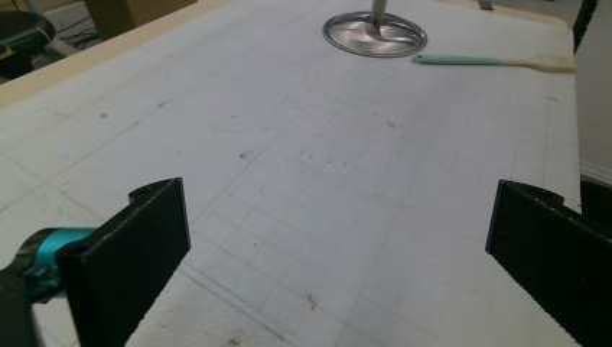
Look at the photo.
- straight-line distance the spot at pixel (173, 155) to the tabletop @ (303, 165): 11.3 centimeters
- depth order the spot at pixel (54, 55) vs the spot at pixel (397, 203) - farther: the spot at pixel (54, 55)
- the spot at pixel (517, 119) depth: 31.9 centimeters
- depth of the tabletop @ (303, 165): 26.7 centimeters
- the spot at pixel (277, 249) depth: 21.3 centimeters
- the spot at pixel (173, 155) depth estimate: 27.1 centimeters
